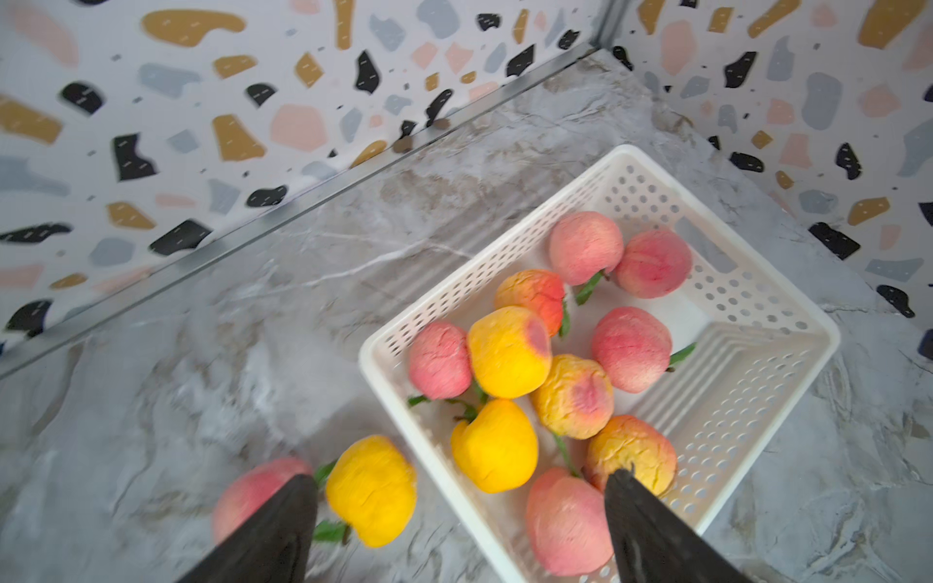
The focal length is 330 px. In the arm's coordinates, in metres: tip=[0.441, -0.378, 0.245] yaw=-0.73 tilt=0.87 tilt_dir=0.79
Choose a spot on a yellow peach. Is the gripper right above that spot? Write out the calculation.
Yellow peach: pixel (371, 497)
Going straight down, the gripper lands at: (448, 467)
Error right in the picture ≈ -0.056 m
Error up in the picture ≈ -0.019 m
Picture right, in the arm's axes = (cos(yaw), sin(yaw)) = (cos(-0.73), sin(-0.73)) = (0.745, -0.667)
Picture up, in the arm's axes = (-sin(yaw), cos(yaw)) = (0.667, 0.745)
Move = error right · picture right + error up · picture up = -0.056 · (0.745, -0.667) + (-0.019) · (0.667, 0.745) = (-0.054, 0.023) m
Target = tip + move = (0.441, -0.378) + (-0.054, 0.023) = (0.387, -0.355) m
Length of the move = √((-0.054)² + 0.023²) = 0.059 m
Lined up (within 0.02 m)? 0.059 ≥ 0.02, so no
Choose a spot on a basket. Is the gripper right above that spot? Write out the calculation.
Basket: pixel (625, 157)
Going straight down, the gripper lands at: (448, 467)
Error right in the picture ≈ 0.178 m
Error up in the picture ≈ 0.271 m
Picture right, in the arm's axes = (cos(yaw), sin(yaw)) = (cos(-0.73), sin(-0.73)) = (0.745, -0.667)
Picture up, in the arm's axes = (-sin(yaw), cos(yaw)) = (0.667, 0.745)
Move = error right · picture right + error up · picture up = 0.178 · (0.745, -0.667) + 0.271 · (0.667, 0.745) = (0.313, 0.083) m
Target = tip + move = (0.441, -0.378) + (0.313, 0.083) = (0.754, -0.295) m
Length of the move = √(0.313² + 0.083²) = 0.324 m
Lined up (within 0.02 m)? 0.324 ≥ 0.02, so no
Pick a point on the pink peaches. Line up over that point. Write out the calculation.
Pink peaches: pixel (252, 491)
Going straight down, the gripper lands at: (448, 467)
Error right in the picture ≈ -0.138 m
Error up in the picture ≈ -0.015 m
Picture right, in the arm's axes = (cos(yaw), sin(yaw)) = (cos(-0.73), sin(-0.73)) = (0.745, -0.667)
Picture up, in the arm's axes = (-sin(yaw), cos(yaw)) = (0.667, 0.745)
Move = error right · picture right + error up · picture up = -0.138 · (0.745, -0.667) + (-0.015) · (0.667, 0.745) = (-0.113, 0.081) m
Target = tip + move = (0.441, -0.378) + (-0.113, 0.081) = (0.328, -0.297) m
Length of the move = √((-0.113)² + 0.081²) = 0.139 m
Lined up to begin with (within 0.02 m)? 0.139 ≥ 0.02, so no
